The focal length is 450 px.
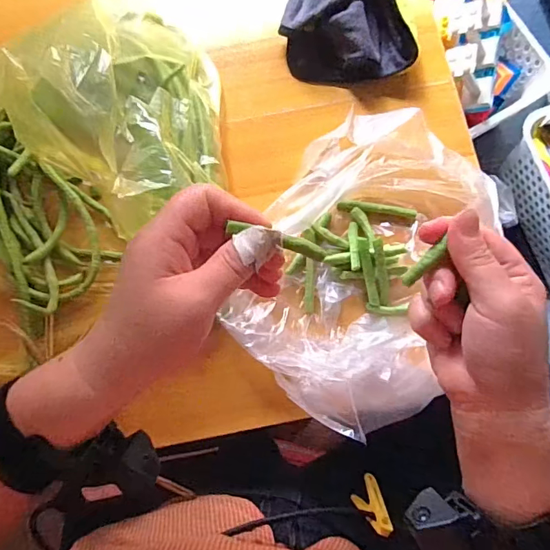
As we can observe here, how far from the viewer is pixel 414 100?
17.97 inches

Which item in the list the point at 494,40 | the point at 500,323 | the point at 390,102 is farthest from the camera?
the point at 494,40

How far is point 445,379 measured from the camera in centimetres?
29.8

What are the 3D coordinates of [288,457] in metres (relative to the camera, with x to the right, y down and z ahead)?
(0.015, 0.209, 0.518)

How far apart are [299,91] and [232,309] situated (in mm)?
237

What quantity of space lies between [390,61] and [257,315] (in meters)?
0.296

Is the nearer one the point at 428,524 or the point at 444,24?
the point at 428,524

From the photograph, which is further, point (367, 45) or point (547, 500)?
point (367, 45)

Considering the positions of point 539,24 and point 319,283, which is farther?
point 539,24

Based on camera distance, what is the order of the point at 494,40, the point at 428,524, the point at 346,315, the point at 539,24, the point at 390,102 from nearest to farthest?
the point at 428,524 < the point at 346,315 < the point at 390,102 < the point at 494,40 < the point at 539,24

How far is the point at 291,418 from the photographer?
0.394 meters

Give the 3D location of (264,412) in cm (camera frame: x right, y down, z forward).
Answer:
(-0.9, 12.1, 39.7)

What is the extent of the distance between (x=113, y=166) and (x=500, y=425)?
31.7 centimetres

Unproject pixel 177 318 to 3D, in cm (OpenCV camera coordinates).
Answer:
(-5.0, 2.3, 23.4)

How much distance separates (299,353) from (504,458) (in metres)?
0.173

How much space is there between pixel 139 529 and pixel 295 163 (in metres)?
0.366

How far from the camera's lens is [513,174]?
0.590m

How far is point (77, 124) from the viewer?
0.309 metres

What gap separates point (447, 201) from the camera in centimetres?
41.4

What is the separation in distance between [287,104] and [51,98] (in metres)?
0.236

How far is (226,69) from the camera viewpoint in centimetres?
47.2

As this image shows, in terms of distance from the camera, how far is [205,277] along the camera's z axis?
240 millimetres

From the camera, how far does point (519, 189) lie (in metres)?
0.588
